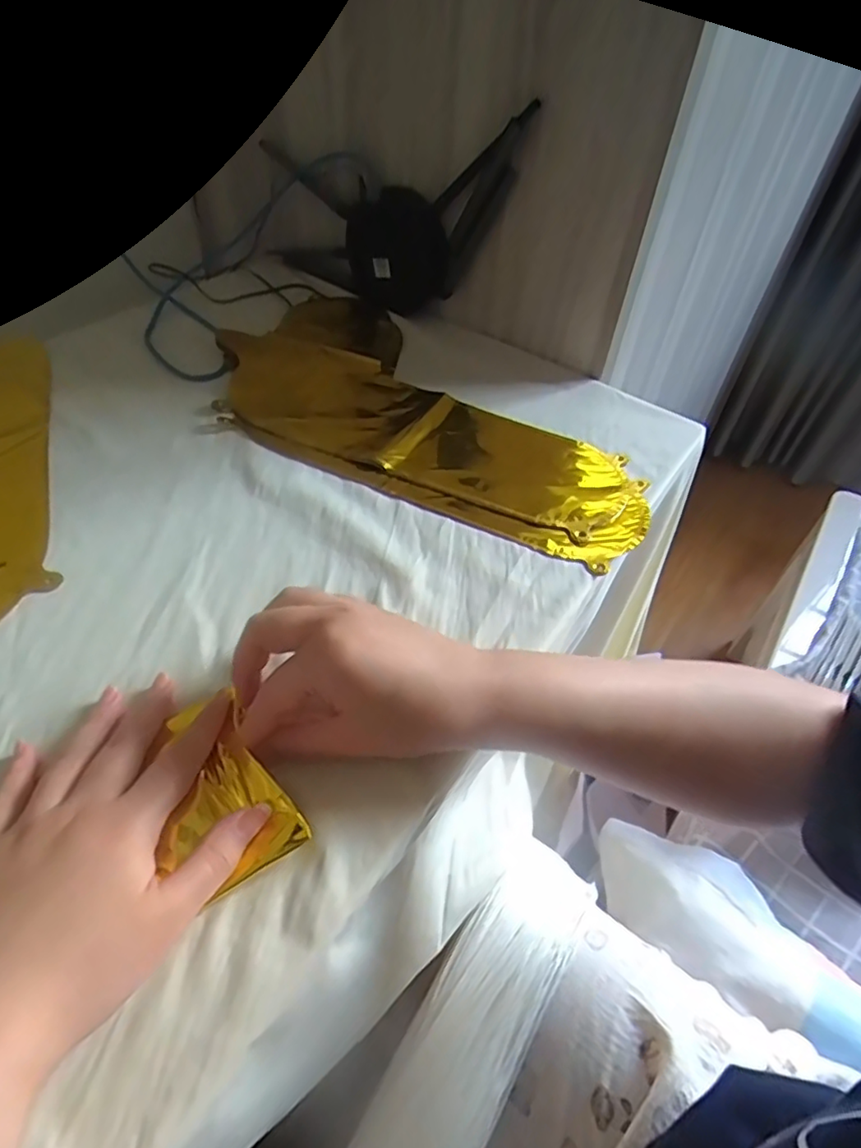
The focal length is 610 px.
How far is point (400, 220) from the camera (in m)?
0.591
